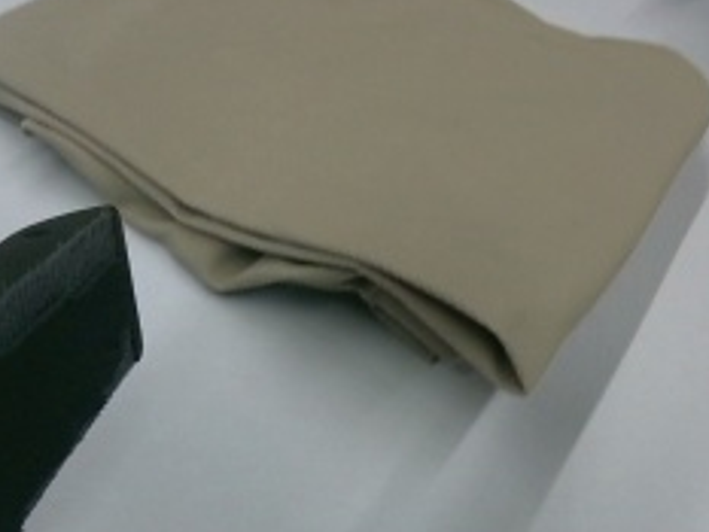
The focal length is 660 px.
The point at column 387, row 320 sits 18 cm from the camera.
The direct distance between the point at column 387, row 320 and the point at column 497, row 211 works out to 4 cm.
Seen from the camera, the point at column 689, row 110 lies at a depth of 21 cm.
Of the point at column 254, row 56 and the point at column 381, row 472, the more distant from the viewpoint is the point at column 254, row 56.
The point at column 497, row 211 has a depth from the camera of 17 cm.
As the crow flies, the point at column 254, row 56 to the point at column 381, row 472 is 15 cm.
